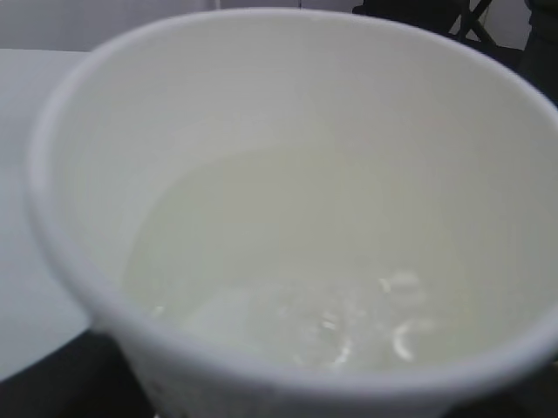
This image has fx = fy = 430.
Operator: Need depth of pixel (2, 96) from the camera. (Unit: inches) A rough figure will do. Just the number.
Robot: 18
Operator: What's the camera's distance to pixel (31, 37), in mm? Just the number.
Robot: 679
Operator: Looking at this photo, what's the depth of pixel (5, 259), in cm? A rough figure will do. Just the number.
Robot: 27
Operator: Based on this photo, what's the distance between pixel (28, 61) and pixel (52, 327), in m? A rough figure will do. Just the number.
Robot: 0.43
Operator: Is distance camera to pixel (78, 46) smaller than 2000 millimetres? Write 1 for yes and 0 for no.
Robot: 1
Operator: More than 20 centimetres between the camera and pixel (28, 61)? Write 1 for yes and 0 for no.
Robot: 1
